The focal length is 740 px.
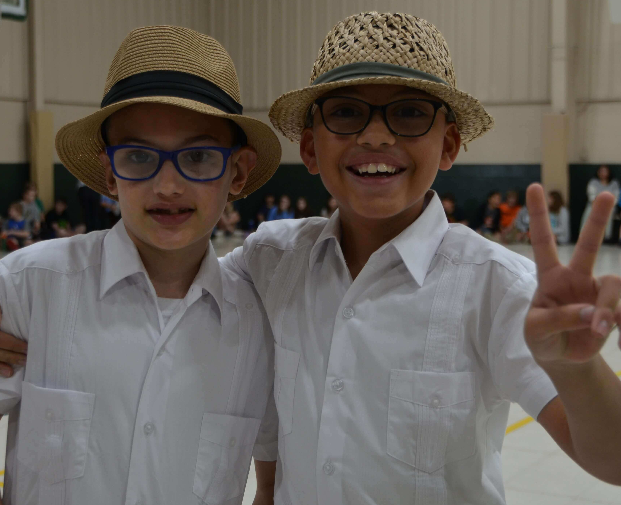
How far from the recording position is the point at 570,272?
49.7 inches

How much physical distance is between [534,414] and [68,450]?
3.48ft

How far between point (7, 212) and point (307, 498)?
47.7ft

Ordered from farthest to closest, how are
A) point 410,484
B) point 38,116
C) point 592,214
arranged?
point 38,116
point 410,484
point 592,214

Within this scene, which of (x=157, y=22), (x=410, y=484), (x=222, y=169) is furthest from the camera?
(x=157, y=22)

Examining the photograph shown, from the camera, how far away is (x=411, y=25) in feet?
5.83

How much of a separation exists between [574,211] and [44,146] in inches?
439

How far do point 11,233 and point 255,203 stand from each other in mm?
6507

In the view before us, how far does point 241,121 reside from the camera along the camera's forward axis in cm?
191

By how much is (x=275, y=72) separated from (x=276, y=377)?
17166 millimetres

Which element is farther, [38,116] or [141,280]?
[38,116]

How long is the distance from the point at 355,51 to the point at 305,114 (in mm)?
288

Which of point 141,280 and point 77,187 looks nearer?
point 141,280

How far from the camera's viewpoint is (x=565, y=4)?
49.3ft

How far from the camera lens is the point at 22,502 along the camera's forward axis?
1757 mm

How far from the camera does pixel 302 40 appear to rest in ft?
58.8

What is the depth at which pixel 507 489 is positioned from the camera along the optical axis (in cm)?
386

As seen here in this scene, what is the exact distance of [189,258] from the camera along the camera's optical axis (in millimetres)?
1959

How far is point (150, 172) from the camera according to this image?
184 cm

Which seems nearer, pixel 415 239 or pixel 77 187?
pixel 415 239

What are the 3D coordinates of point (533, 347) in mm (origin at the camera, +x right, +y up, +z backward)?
(396, -169, -1308)

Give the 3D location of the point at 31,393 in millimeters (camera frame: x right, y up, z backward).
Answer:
(-668, -338, -1766)

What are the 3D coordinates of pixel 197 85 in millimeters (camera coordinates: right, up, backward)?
(-286, 420, -1862)
